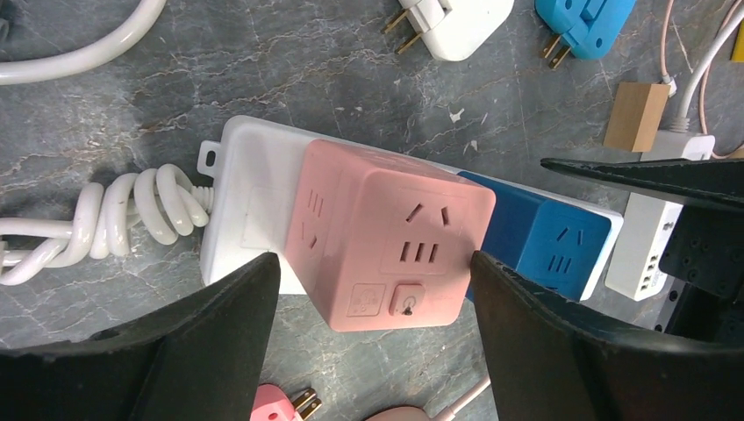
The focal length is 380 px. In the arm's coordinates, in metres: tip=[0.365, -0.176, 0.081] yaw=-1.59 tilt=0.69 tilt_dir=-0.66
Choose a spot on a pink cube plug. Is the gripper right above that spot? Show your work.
Pink cube plug: pixel (387, 231)
Where the gripper would land: (373, 259)
Gap right in the image ≈ -0.003 m
Gap up in the image ≈ 0.019 m
Image right, in the arm's axes = (cos(yaw), sin(yaw)) = (cos(-1.59), sin(-1.59)) = (-0.019, -1.000)
Image up, in the arm's axes = (-sin(yaw), cos(yaw)) = (1.000, -0.019)
Move = gap right · image right + gap up · image up = -0.003 · (-0.019, -1.000) + 0.019 · (1.000, -0.019) = (0.019, 0.003) m
New position = tip + move = (0.365, -0.176) + (0.019, 0.003) = (0.384, -0.173) m
Distance to move = √(0.019² + 0.003²) = 0.019 m
Lined up (within 0.02 m)? 0.019 < 0.02, so yes
